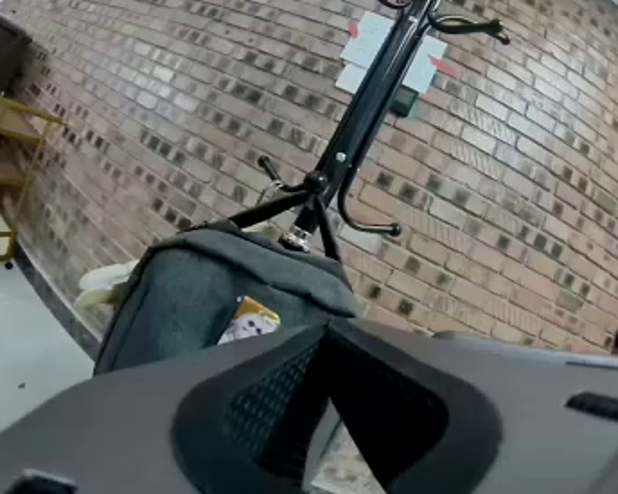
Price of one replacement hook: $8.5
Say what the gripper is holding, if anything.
Nothing visible
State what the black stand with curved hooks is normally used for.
It is normally used for hanging up coats, hats and bags.
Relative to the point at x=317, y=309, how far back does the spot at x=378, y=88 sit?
The difference in camera distance, the spot at x=378, y=88 minus the point at x=317, y=309, is 7 cm.
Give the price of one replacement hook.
$8.5
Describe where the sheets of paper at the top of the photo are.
The sheets of paper are on the brick-patterned wall, behind the black pole.
